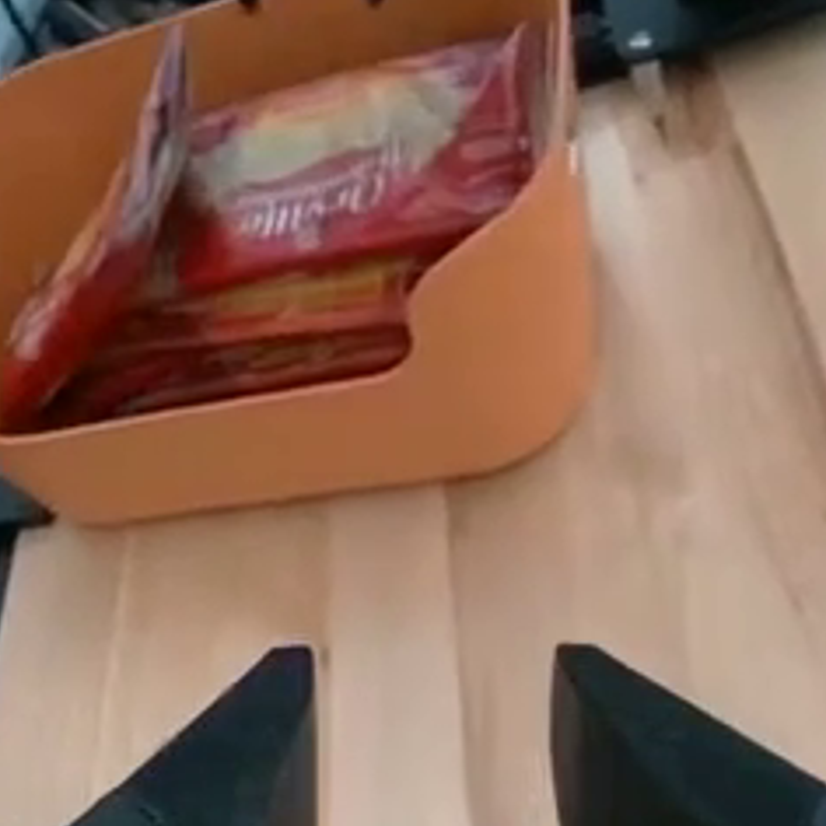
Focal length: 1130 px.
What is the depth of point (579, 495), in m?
0.399
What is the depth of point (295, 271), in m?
0.382
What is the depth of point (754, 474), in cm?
37.7
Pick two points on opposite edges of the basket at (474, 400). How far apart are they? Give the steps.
True span ≈ 20.6 cm
Edge pixels: (184, 17), (248, 503)
Span in pixels = √((248 - 184)² + (503 - 17)²) = 490 px
